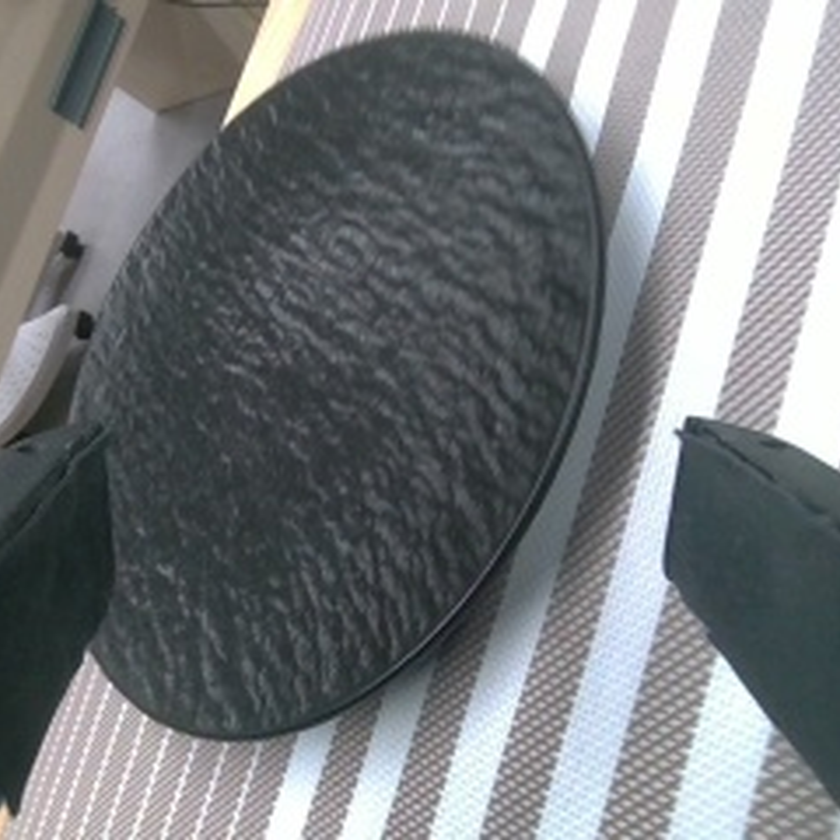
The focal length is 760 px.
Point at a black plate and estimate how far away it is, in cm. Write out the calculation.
Pixel: (351, 369)
Endpoints: (162, 722), (500, 46)
Apparent size = √((500 - 162)² + (722 - 46)²) = 756 px
True size ≈ 19.5 cm
Depth = focal length × true size / apparent size = 760 × 19.5 / 756 = 19.6 cm
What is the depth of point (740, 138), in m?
0.16
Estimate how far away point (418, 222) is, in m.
0.21
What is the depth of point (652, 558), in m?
0.15
